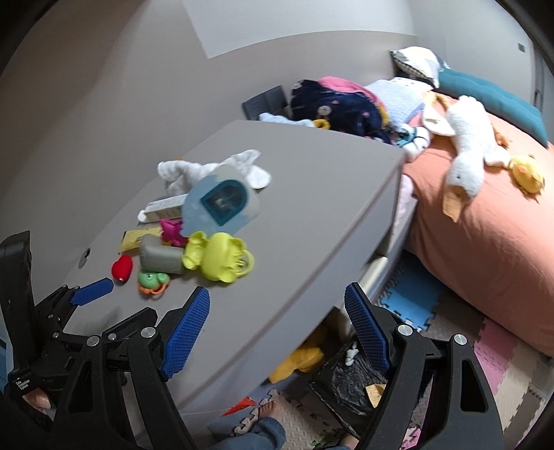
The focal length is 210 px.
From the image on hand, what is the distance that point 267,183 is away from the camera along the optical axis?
31.2 cm

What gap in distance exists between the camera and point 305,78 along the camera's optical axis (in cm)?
65.9

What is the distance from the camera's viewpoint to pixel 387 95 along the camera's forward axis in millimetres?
680

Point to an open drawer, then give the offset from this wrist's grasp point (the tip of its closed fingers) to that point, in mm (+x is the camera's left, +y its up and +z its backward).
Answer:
(377,273), offset (-259, -69, -368)

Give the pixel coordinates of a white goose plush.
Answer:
(464, 163)

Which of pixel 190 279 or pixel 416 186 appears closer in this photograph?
pixel 190 279

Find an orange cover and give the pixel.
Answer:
[485, 235]

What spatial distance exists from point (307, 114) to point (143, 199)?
518 millimetres

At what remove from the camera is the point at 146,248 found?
0.728 ft

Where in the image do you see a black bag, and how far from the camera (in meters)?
(346, 384), 0.638 meters

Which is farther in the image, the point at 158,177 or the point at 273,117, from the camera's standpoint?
the point at 273,117

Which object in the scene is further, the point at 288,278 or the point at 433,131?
the point at 433,131

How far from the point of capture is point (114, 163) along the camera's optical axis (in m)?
0.393

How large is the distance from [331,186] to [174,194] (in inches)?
10.48

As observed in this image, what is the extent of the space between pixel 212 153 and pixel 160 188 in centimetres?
14.9

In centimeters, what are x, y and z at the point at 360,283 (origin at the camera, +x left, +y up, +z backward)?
(-21.0, -12.6, -49.3)

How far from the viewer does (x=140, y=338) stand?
6.5 cm

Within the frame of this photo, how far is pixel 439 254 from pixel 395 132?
48.7 centimetres

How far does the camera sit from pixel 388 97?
669 millimetres

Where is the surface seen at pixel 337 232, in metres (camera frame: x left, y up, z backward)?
(-0.067, 0.001, -0.228)

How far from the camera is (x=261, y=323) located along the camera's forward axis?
7.44 inches

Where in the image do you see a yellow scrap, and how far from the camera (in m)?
(376, 393), 0.570 m
